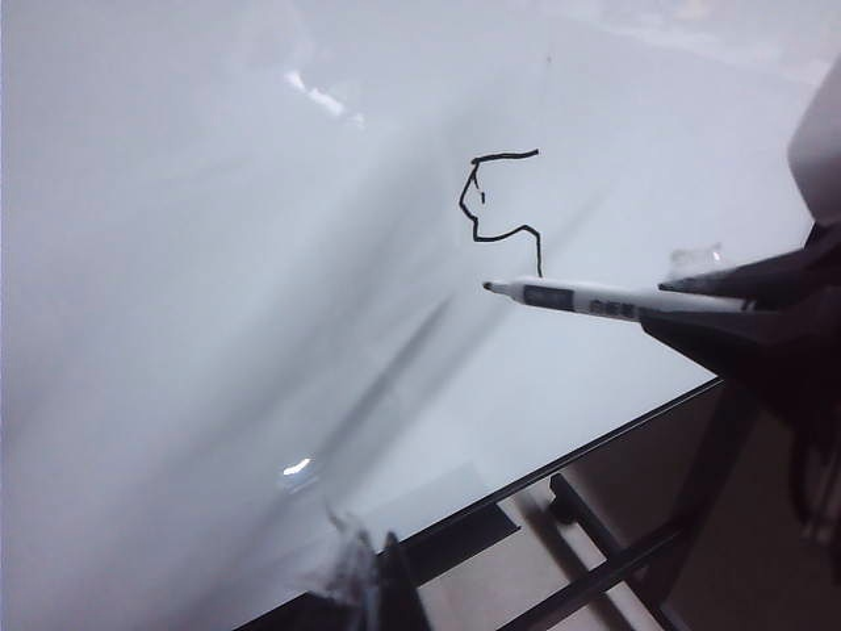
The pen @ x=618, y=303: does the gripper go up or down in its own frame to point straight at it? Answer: down
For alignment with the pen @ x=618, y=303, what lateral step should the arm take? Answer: 9.0 centimeters right
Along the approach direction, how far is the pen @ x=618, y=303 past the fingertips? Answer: approx. 17.0 centimeters
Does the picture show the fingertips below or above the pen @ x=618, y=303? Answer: below
